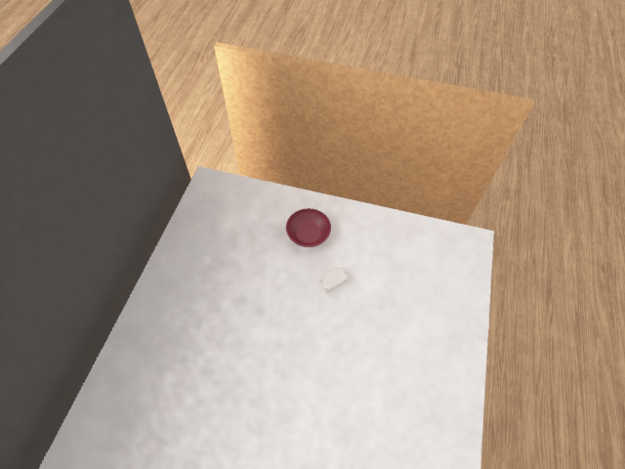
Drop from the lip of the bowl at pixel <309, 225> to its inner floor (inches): 1.1
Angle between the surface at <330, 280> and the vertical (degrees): 89
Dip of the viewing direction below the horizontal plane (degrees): 58
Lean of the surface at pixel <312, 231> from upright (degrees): 90
